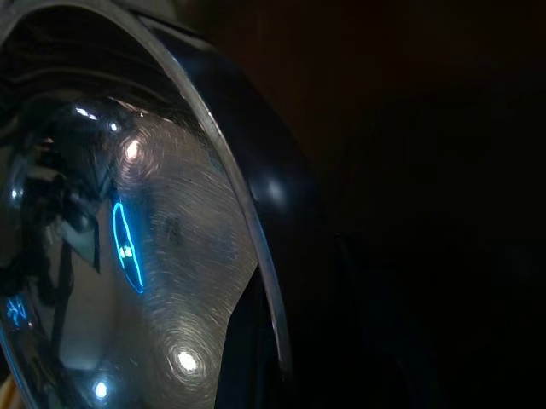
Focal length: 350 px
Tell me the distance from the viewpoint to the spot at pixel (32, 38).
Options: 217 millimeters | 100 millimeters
100 millimeters
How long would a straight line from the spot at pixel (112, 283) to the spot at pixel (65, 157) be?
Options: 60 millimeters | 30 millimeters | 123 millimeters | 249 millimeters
60 millimeters
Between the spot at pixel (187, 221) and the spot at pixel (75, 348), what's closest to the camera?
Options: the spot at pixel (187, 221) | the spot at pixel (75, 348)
the spot at pixel (187, 221)
